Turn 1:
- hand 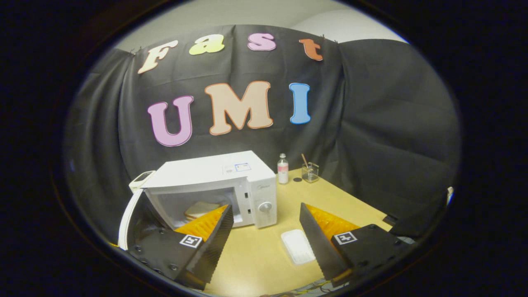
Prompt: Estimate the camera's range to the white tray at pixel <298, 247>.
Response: Seen from the camera, the white tray at pixel <298, 247> lies at a depth of 28.7 cm.

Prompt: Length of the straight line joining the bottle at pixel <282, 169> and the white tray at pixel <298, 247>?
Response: distance from the bottle at pixel <282, 169> to the white tray at pixel <298, 247> is roughly 48.9 cm

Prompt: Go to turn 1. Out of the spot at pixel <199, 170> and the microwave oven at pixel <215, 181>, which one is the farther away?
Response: Depth comparison of the spot at pixel <199, 170> and the microwave oven at pixel <215, 181>: the farther is the spot at pixel <199, 170>.

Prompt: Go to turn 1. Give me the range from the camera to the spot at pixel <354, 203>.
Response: The distance from the camera to the spot at pixel <354, 203> comes out to 46.7 cm.

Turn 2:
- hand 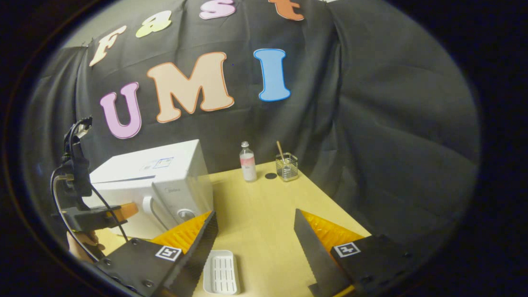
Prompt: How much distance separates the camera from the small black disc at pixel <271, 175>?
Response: The distance from the camera to the small black disc at pixel <271, 175> comes out to 69.2 cm.

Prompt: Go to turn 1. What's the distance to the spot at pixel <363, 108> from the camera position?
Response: Along the camera's viewing axis, the spot at pixel <363, 108> is 69.8 cm out.

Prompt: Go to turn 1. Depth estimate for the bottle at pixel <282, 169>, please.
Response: The depth at the bottle at pixel <282, 169> is 72.7 cm.

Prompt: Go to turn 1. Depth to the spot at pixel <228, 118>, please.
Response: The depth of the spot at pixel <228, 118> is 67.0 cm.

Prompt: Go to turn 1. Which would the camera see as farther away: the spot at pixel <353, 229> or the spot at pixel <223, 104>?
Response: As for the spot at pixel <353, 229> and the spot at pixel <223, 104>, the farther away is the spot at pixel <223, 104>.

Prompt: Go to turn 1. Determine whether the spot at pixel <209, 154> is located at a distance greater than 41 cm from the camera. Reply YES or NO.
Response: YES

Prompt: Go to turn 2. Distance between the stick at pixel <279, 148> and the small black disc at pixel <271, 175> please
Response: The distance separating the stick at pixel <279, 148> and the small black disc at pixel <271, 175> is roughly 15.1 cm.

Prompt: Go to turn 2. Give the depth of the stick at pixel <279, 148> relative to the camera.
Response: The distance from the camera to the stick at pixel <279, 148> is 69.8 cm.

